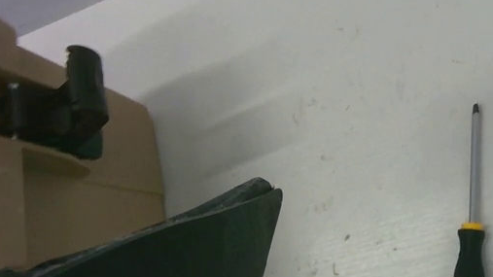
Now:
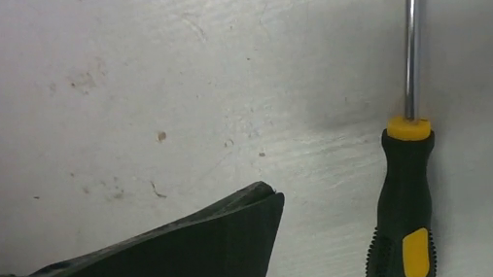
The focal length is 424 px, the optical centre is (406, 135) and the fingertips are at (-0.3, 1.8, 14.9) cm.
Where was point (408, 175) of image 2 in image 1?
[470, 247]
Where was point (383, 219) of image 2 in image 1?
out of view
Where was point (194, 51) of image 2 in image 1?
[374, 194]
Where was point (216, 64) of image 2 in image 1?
[382, 200]
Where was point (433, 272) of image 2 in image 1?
out of view
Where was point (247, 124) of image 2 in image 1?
[390, 231]
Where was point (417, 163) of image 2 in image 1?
[476, 242]
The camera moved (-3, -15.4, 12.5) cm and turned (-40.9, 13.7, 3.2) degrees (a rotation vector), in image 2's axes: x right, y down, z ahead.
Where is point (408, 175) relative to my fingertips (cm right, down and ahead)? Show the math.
Match in image 1: (470, 247)
Lens distortion: small
Without the rotation = (470, 247) rotated by (40.9, -13.7, -3.2) degrees = (362, -75)
Shift in y = -75 - 175 = -250 px
Pixels from centre = -75 - 135 = -210 px
Depth = (focal length · move down - pixels from centre · move ahead) / shift = (424 · (-15.4) - (-210) · 12.5) / (-250) = (-6529.6 - (-2625)) / (-250) = -3904.6 / (-250) = 15.6 cm
Right of the camera = (x - centre x) · depth / focal length = (408 - 406) · 15.6 / 424 = 0.1 cm
Down from the camera = (y - centre y) · depth / focal length = (175 - 135) · 15.6 / 424 = 1.5 cm
Offset = (right, down, depth) - fingertips = (0.1, 1.5, 15.6) - (-0.3, 1.8, 14.9) = (0.4, -0.3, 0.7) cm
Between the fingers? maybe
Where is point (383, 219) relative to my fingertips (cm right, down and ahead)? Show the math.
Match in image 1: out of view, so can't triangulate
Estimated depth ≈ 16.7 cm
Right of the camera = (x - centre x) · depth / focal length = (383 - 406) · 16.7 / 424 = -0.9 cm
Down from the camera = (y - centre y) · depth / focal length = (219 - 135) · 16.7 / 424 = 3.3 cm
Offset = (right, down, depth) - fingertips = (-0.9, 3.3, 16.7) - (-0.3, 1.8, 14.9) = (-0.6, 1.5, 1.8) cm
Between the fingers? no
